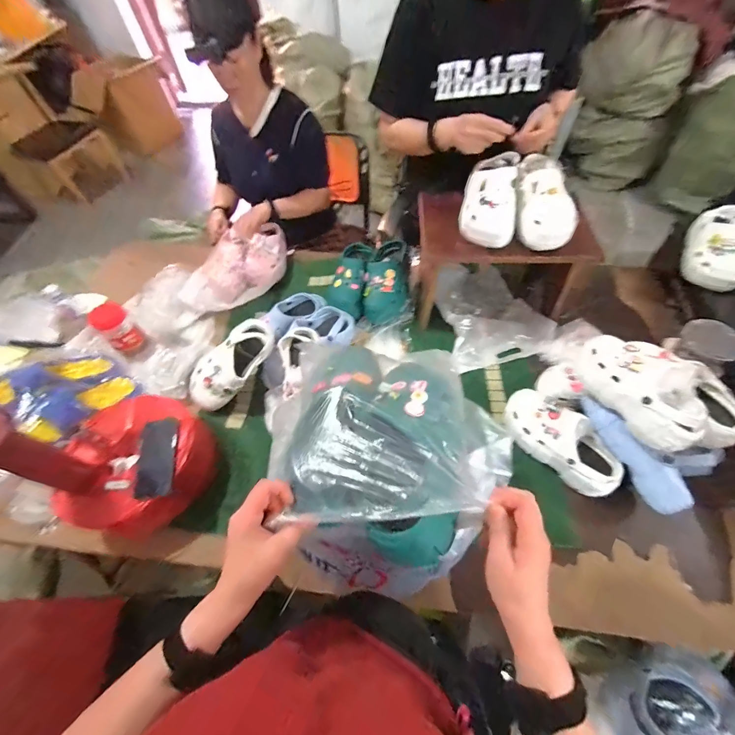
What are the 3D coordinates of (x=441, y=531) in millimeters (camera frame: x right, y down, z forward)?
(80, 177, 382)

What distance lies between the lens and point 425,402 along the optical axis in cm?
45.5

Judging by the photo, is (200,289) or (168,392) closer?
(168,392)

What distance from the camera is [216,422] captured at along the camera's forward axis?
915 millimetres

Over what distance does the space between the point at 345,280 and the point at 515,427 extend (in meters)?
0.601

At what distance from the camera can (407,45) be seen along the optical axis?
83.3cm

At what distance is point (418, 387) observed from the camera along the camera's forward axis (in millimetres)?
479

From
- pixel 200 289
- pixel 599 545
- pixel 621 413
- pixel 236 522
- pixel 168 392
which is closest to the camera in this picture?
pixel 236 522

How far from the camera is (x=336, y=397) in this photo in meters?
0.445

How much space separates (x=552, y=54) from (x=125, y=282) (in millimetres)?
1568

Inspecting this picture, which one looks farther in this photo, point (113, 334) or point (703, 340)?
point (113, 334)

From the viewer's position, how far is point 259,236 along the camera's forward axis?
3.847ft

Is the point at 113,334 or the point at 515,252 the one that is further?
the point at 113,334

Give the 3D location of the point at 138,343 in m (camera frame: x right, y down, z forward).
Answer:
(-0.664, -0.071, 1.023)

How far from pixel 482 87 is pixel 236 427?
1.012m

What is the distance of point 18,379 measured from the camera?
80.4cm

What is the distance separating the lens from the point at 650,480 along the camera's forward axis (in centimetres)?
70.4

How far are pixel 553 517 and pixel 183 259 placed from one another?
1.556 meters

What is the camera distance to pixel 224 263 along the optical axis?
1.078 meters

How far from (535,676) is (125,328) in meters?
1.132

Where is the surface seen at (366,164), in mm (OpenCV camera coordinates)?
(-5, -894, 1554)

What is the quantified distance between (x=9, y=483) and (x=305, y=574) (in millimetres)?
694

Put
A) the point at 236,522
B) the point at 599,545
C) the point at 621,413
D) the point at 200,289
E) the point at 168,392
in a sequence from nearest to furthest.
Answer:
the point at 236,522
the point at 621,413
the point at 599,545
the point at 168,392
the point at 200,289
